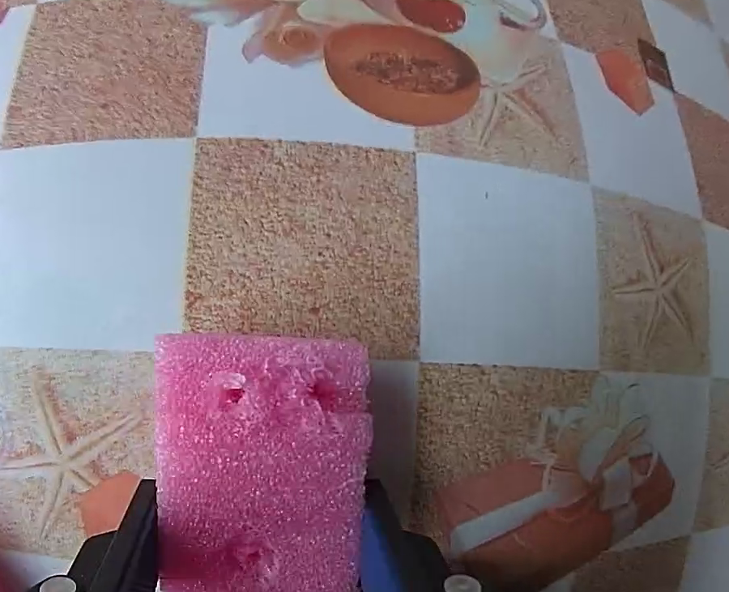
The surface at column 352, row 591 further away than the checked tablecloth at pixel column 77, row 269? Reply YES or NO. NO
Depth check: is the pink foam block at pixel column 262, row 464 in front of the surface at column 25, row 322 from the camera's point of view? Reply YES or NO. YES
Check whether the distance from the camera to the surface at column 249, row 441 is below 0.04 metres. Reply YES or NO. NO
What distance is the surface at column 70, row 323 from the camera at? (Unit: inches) 4.7 inches
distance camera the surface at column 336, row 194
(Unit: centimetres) 14.0 centimetres
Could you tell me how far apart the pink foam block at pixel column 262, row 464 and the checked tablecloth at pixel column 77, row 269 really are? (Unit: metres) 0.077 metres
